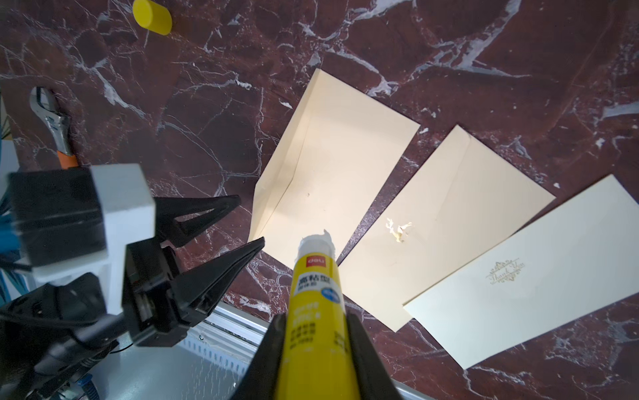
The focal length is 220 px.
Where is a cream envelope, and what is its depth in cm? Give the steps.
Location: (467, 200)
Edges: (374, 316), (505, 161)
Apparent span = √((505 - 374)² + (316 - 161)²) = 203 px
Real span ≈ 21.8 cm
Depth = focal length · real span / apparent span = 220 · 21.8 / 203 = 23.6 cm
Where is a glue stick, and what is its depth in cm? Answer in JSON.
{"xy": [316, 374], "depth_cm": 6.4}
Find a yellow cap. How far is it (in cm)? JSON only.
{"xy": [151, 15], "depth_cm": 22.7}
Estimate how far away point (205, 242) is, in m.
0.333
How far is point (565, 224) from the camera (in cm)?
21.0
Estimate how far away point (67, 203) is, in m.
0.093
